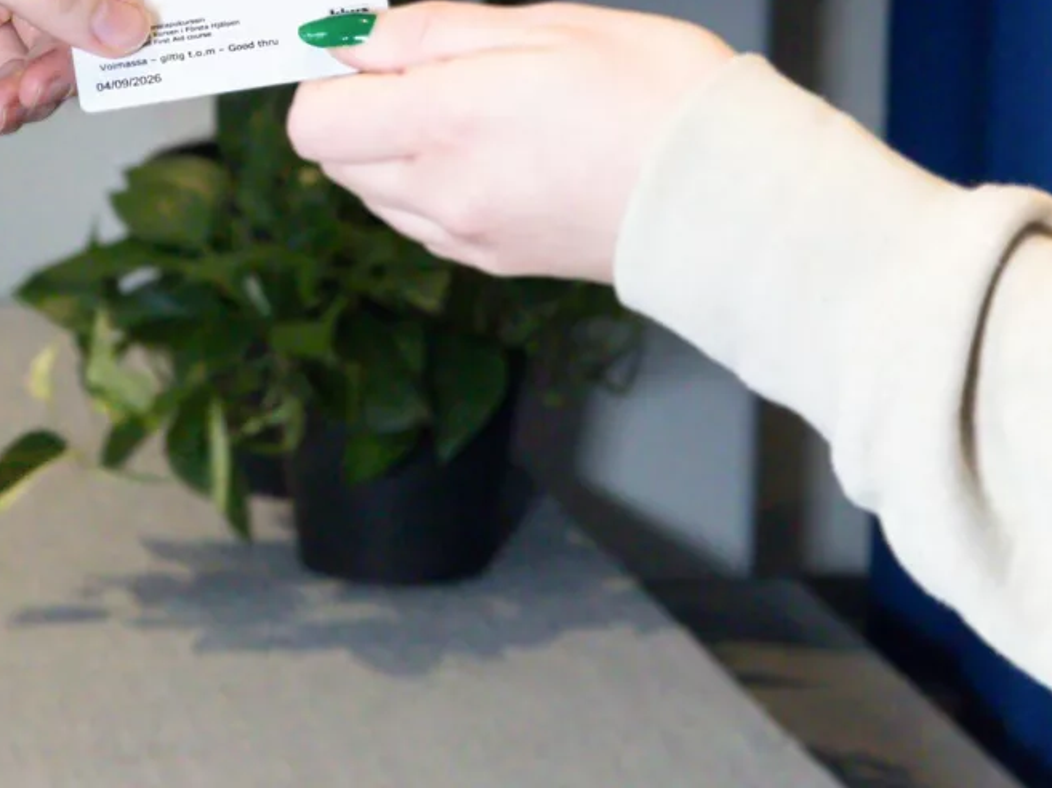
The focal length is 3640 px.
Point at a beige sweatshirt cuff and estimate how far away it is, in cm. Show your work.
Position in the image: (820, 263)
Edges: (663, 140), (963, 381)
Size in the image = √((963 - 663)² + (381 - 140)²) = 385 px
Physical size ≈ 9.9 cm
Distance = focal length × physical size / size in the image = 3640 × 9.9 / 385 = 93.6 cm
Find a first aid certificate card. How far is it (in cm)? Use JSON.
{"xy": [232, 5], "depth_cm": 109.9}
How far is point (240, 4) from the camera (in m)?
1.099
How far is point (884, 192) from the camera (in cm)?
94.0
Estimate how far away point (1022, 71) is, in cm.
152.9
